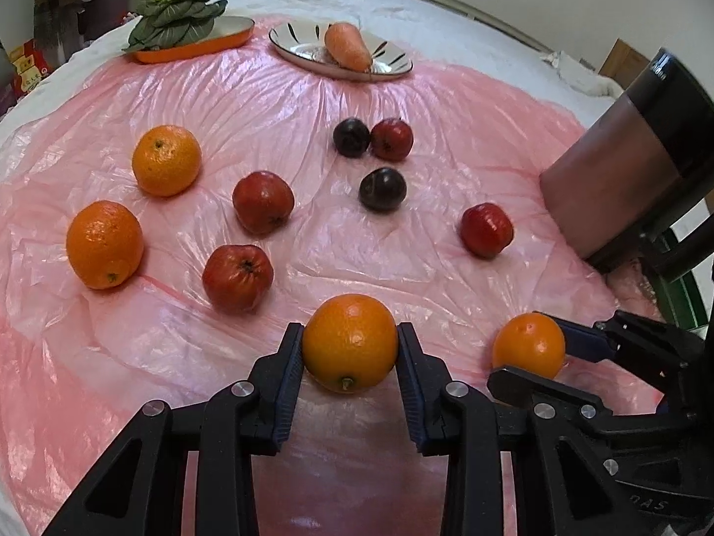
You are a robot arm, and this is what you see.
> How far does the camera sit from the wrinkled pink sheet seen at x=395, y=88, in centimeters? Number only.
29.1
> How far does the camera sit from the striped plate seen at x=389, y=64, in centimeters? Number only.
36.1
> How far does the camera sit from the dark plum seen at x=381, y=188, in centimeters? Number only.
17.7
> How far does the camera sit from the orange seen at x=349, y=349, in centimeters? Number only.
9.9
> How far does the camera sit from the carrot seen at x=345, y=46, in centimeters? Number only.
27.4
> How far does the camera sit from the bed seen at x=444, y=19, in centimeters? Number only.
74.2
